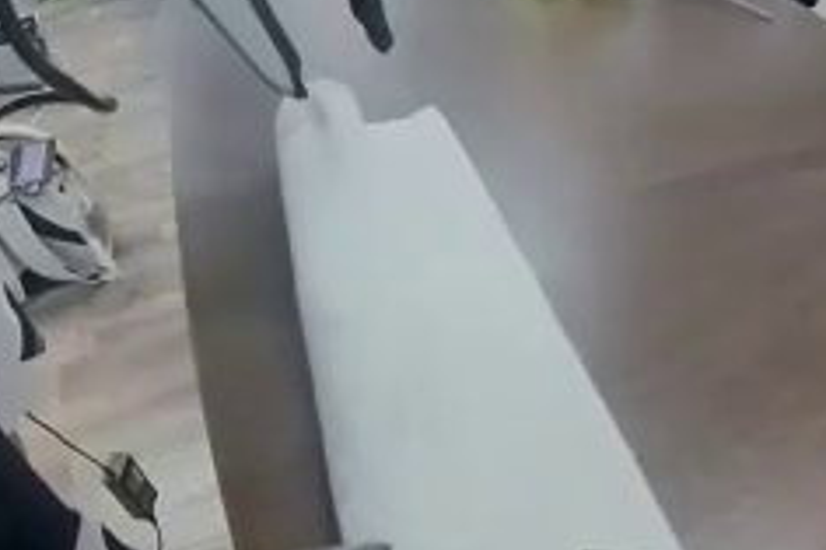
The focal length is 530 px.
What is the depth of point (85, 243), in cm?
101.5
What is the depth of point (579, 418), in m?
0.197
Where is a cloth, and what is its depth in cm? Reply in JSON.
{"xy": [474, 450], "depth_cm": 18.4}
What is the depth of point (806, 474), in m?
0.189
